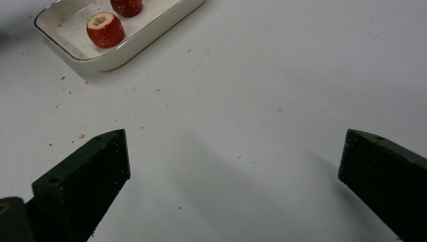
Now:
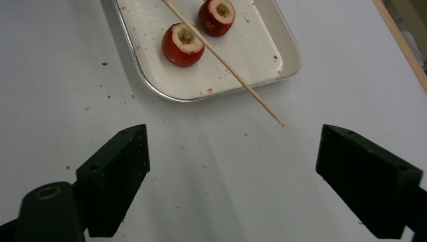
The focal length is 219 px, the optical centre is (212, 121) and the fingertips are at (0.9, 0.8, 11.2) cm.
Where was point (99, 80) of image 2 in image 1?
[61, 88]
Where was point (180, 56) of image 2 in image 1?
[101, 34]
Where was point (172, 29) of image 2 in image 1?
[87, 23]
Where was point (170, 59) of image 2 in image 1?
[101, 45]
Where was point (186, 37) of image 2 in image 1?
[100, 21]
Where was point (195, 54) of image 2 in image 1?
[111, 26]
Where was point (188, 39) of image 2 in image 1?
[102, 21]
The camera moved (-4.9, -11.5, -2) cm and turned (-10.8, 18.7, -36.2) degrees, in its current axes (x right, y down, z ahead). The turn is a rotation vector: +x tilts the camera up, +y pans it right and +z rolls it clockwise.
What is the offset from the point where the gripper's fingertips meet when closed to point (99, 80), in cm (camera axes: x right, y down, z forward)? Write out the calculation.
Same point in image 1: (61, 88)
Lens distortion: small
Without the rotation = (61, 88) rotated by (10.8, -18.7, 36.2) degrees = (-6, -127)
Disparity in y = -127 − 80 = -207 px
Pixels from centre = -127 − 121 = -248 px
Depth = (focal length × move down − pixels from centre × move ahead) / disparity = (219 × (-11.5) − (-248) × (-2)) / (-207) = (-2518.5 − 496) / (-207) = -3014.5 / (-207) = 14.6 cm
Right of the camera = (x − centre x) × depth / focal length = (99 − 212) × 14.6 / 219 = -7.5 cm
Down from the camera = (y − centre y) × depth / focal length = (80 − 121) × 14.6 / 219 = -2.7 cm
From the fingertips = (right, down, depth) − fingertips = (-7.5, -2.7, 14.6) − (0.9, 0.8, 11.2) = (-8.4, -3.5, 3.4) cm
Is that point where the fingertips would close? no
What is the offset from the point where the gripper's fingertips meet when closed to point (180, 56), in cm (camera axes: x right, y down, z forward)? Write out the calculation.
Same point in image 1: (101, 34)
Lens distortion: small
Without the rotation = (101, 34) rotated by (10.8, -18.7, 36.2) degrees = (96, -140)
Disparity in y = -140 − 56 = -196 px
Pixels from centre = -140 − 121 = -261 px
Depth = (focal length × move down − pixels from centre × move ahead) / disparity = (219 × (-11.5) − (-261) × (-2)) / (-196) = (-2518.5 − 522) / (-196) = -3040.5 / (-196) = 15.5 cm
Right of the camera = (x − centre x) × depth / focal length = (180 − 212) × 15.5 / 219 = -2.3 cm
Down from the camera = (y − centre y) × depth / focal length = (56 − 121) × 15.5 / 219 = -4.6 cm
From the fingertips = (right, down, depth) − fingertips = (-2.3, -4.6, 15.5) − (0.9, 0.8, 11.2) = (-3.2, -5.4, 4.3) cm
Is that point where the fingertips would close? no
